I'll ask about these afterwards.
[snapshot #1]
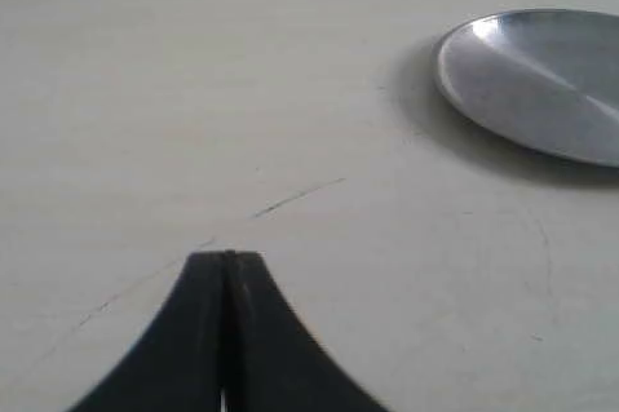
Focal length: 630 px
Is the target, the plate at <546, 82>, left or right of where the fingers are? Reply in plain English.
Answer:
The lateral correction needed for the plate at <546, 82> is to the right.
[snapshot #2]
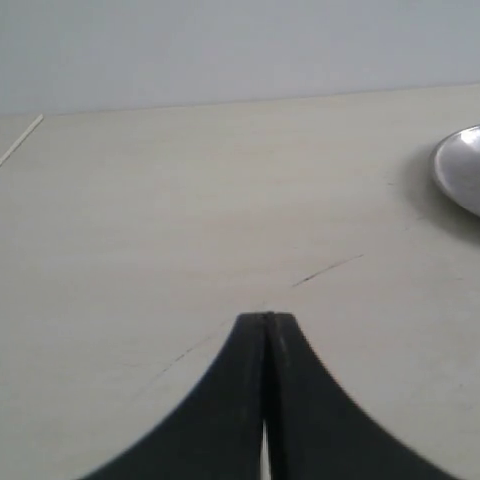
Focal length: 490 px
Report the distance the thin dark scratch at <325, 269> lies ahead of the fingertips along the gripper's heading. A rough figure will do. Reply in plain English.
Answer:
Along the tool axis, the thin dark scratch at <325, 269> sits beyond the tool tip by 25 cm.
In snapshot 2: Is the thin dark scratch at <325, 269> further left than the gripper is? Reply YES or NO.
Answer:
NO
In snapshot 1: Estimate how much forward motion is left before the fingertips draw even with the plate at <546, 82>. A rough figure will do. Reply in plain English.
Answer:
The gripper's remaining advance to be level with the plate at <546, 82> is 34 cm.
